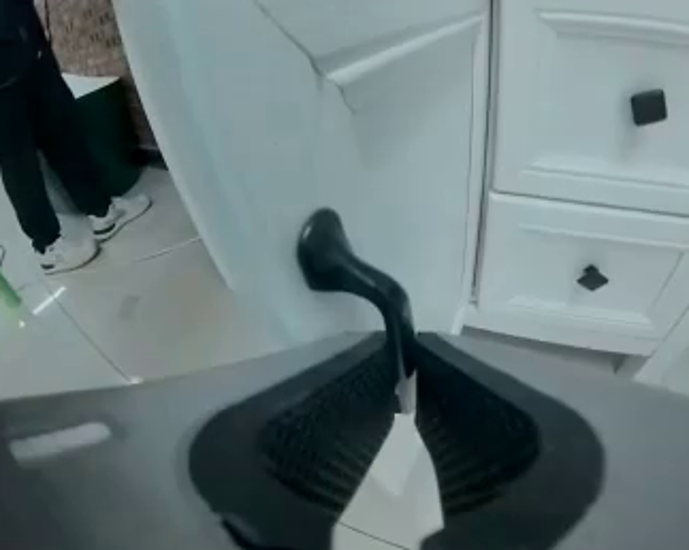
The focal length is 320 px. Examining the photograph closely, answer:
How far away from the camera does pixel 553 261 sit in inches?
13.71

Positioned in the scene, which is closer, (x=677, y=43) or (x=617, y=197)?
(x=677, y=43)

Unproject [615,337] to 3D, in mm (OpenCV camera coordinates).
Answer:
(387, 121, 392)

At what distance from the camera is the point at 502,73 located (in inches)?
8.72

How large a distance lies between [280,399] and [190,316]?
90.1 centimetres

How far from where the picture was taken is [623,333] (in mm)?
379

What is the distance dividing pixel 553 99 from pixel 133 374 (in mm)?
1028

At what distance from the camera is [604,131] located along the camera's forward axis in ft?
0.694

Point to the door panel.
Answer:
(318,118)

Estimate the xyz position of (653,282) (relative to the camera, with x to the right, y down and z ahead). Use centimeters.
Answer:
(37.0, 3.7, 29.8)

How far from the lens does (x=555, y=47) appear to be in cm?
18.2

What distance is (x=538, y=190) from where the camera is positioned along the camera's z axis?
0.951 ft

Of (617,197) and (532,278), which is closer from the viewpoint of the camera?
(617,197)

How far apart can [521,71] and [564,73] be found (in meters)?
0.038

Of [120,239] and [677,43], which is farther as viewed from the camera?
[120,239]

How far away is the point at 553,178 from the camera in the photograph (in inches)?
10.69

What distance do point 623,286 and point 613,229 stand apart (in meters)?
0.101

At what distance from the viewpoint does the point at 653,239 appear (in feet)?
0.854
